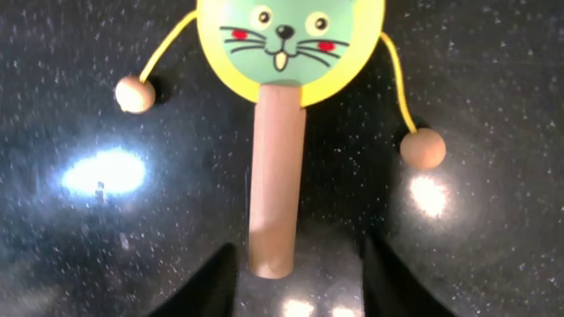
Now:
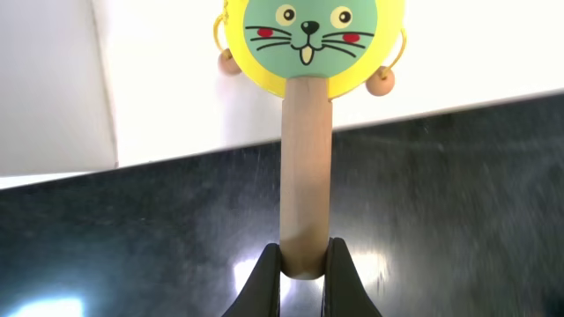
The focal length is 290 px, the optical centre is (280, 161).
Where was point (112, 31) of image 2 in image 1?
out of view
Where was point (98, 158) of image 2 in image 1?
out of view
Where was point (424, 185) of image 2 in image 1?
out of view
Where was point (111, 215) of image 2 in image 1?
out of view
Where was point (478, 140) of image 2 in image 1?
out of view
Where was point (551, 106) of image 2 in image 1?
out of view
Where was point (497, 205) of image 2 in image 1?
out of view
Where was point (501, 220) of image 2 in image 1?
out of view
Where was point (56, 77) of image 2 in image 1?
out of view
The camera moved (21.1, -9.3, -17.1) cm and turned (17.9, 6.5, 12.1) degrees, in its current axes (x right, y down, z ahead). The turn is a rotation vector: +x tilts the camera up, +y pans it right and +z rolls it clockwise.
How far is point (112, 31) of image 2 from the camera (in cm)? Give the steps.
In image 1: out of view, so can't triangulate
Depth ≈ 16.6 cm
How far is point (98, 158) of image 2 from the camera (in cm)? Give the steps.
In image 1: out of view, so can't triangulate
Depth ≈ 15.0 cm
